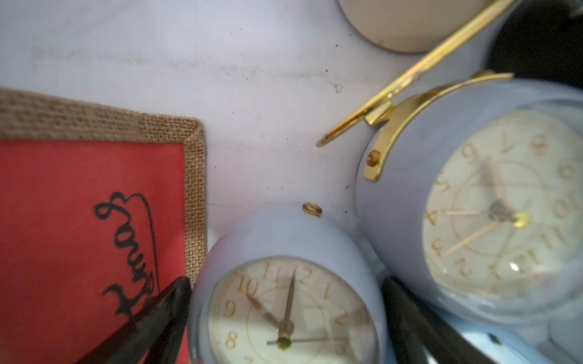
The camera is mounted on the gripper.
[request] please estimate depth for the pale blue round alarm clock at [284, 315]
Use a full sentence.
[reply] In this image, the depth of the pale blue round alarm clock at [284, 315] is roughly 3.1in.
